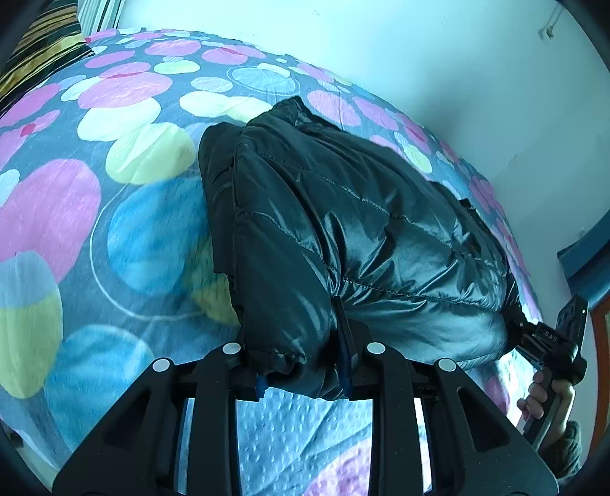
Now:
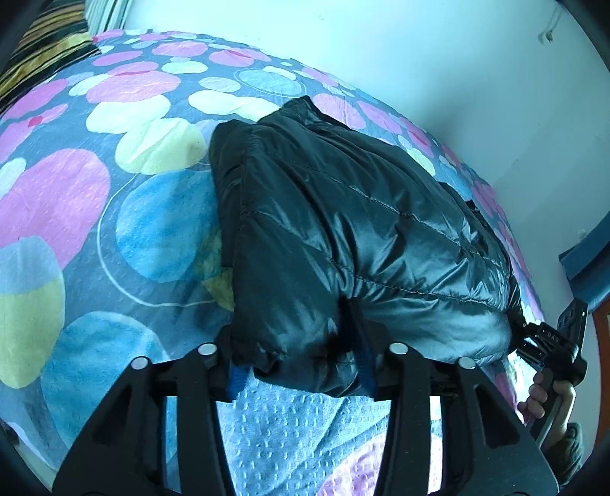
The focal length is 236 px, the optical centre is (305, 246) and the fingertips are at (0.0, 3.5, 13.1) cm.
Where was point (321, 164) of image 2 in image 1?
[313, 164]
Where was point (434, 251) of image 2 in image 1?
[424, 253]
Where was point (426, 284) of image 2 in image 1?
[414, 286]
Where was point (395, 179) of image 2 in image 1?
[387, 180]
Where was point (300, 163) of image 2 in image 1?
[291, 163]
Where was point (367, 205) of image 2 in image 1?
[358, 206]
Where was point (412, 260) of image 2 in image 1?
[401, 262]
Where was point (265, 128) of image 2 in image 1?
[256, 128]
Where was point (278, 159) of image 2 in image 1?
[270, 159]
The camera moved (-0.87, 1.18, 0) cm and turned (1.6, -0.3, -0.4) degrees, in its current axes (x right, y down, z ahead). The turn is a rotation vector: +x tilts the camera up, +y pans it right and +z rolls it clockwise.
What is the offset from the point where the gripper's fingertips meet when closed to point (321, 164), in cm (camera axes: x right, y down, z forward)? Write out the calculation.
Match in image 1: (313, 164)
Lens distortion: small
Corrected for the turn = (313, 164) rotated by (-1.6, 0.3, 0.4) degrees = (315, 171)
Shift in y = 171 − 164 = 7 px, too small to triangulate
Depth by eye ≈ 15.2 cm
Right of the camera ≈ 1.1 cm
Down from the camera ≈ -5.5 cm
From the fingertips = (right, down, depth) − fingertips = (1.1, -5.5, 15.2) − (0.0, 3.5, 13.1) = (1.1, -9.0, 2.1) cm
Between the fingers? no
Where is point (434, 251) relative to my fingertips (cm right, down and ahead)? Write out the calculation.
Match in image 1: (424, 253)
Lens distortion: too large to triangulate
Depth by eye ≈ 14.6 cm
Right of the camera ≈ 8.9 cm
Down from the camera ≈ 0.4 cm
From the fingertips = (right, down, depth) − fingertips = (8.9, 0.4, 14.6) − (0.0, 3.5, 13.1) = (8.9, -3.1, 1.5) cm
Between the fingers? no
